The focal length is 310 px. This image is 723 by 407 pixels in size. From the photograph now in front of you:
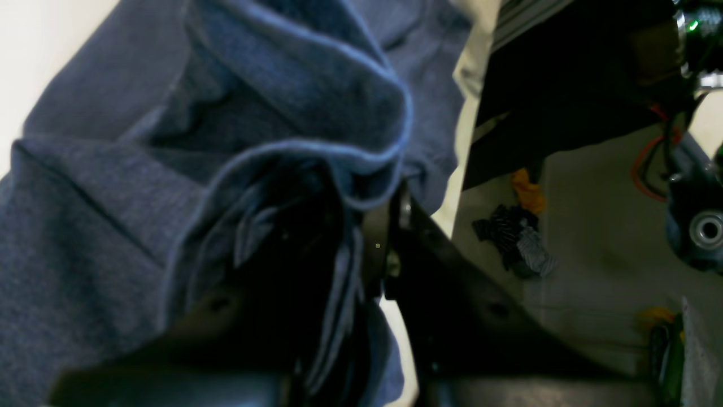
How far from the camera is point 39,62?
130mm

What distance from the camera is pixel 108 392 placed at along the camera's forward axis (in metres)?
0.037

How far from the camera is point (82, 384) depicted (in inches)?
1.47

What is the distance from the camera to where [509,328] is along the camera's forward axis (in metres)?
0.058

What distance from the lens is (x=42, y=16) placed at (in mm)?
134
